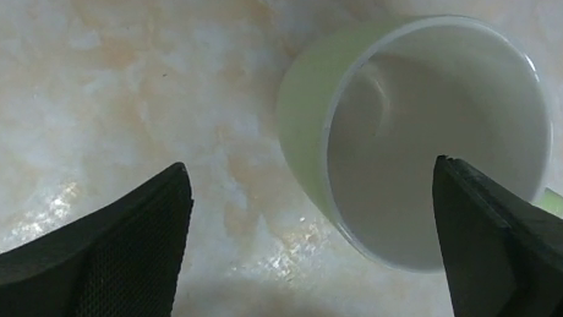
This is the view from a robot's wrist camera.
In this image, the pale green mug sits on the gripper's right.
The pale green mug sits 250 mm from the camera.
